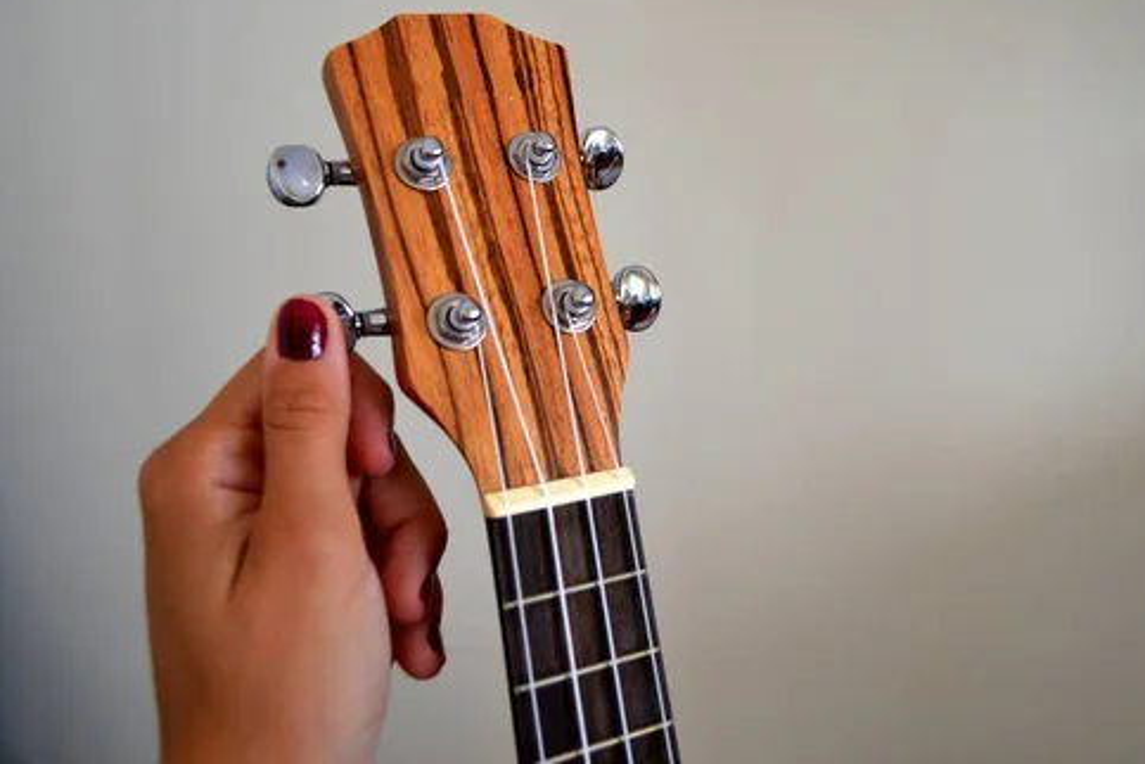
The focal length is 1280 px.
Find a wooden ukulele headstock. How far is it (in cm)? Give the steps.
Position in the image: (487, 238)
Edge pixels: (406, 15), (567, 475)
Apparent size = sqrt((567 - 406)^2 + (475 - 15)^2) = 487 px
Actual size ≈ 12.4 cm
Distance = focal length * actual size / apparent size = 1280 * 12.4 / 487 = 32.6 cm
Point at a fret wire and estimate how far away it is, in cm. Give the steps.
Position in the image: (589, 670)
Edge pixels: (515, 691), (660, 648)
Apparent size = sqrt((660 - 515)^2 + (691 - 648)^2) = 151 px
Actual size ≈ 3.7 cm
Distance = focal length * actual size / apparent size = 1280 * 3.7 / 151 = 31.4 cm
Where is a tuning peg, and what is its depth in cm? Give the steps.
Position in the image: (304, 174)
Edge pixels: (269, 174), (354, 176)
Apparent size = sqrt((354 - 269)^2 + (176 - 174)^2) = 85 px
Actual size ≈ 2.0 cm
Distance = focal length * actual size / apparent size = 1280 * 2.0 / 85 = 30.1 cm
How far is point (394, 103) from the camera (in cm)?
32.4
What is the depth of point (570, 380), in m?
0.328
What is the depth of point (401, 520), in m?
0.348
